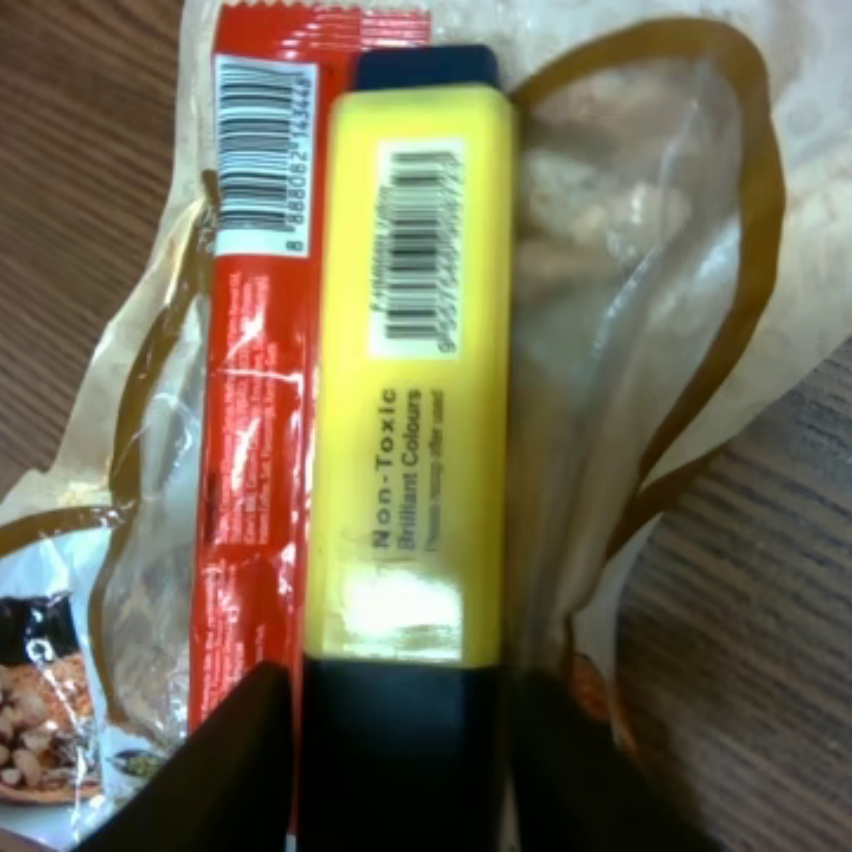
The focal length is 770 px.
**To guard the yellow highlighter located at (450, 121) against a sideways collision with the thin red packet located at (287, 46), on which side of the yellow highlighter located at (450, 121) should a bumper go, right or left?**
left

**If a vertical line is drawn on the image halfway between the yellow highlighter located at (450, 121) and the thin red packet located at (287, 46), is the thin red packet located at (287, 46) to its left or right?**
left

